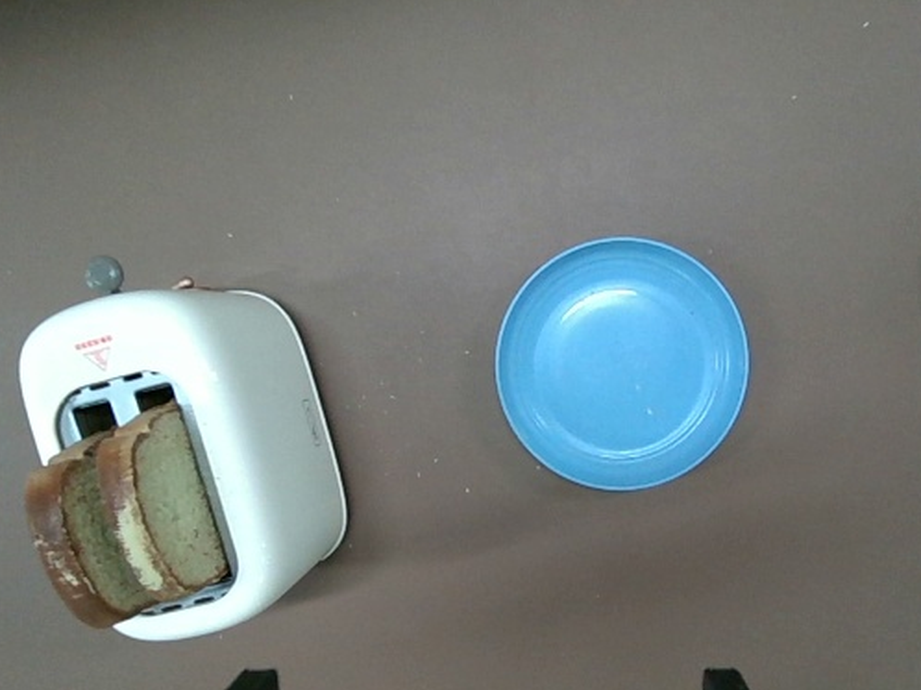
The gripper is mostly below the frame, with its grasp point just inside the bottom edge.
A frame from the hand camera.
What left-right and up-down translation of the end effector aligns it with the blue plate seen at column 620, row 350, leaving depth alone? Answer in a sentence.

Aligning the claw with the blue plate seen at column 620, row 350 in the tool frame takes 3.0 in to the right and 3.0 in up.

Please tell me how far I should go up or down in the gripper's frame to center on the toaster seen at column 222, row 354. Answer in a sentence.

For the arm to point straight at the toaster seen at column 222, row 354, its up/down shift in the tool frame is 2.9 in up.

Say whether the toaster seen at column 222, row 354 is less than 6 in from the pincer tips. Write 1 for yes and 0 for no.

0

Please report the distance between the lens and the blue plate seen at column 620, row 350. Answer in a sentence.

Measured from the camera, the blue plate seen at column 620, row 350 is 22.8 in away.

